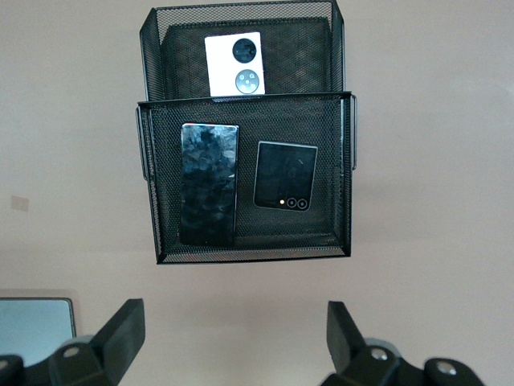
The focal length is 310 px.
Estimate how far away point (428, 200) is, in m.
0.53
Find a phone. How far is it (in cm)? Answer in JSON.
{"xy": [210, 145], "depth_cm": 38.3}
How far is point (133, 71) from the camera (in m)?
0.50
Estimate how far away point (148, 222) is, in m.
0.54
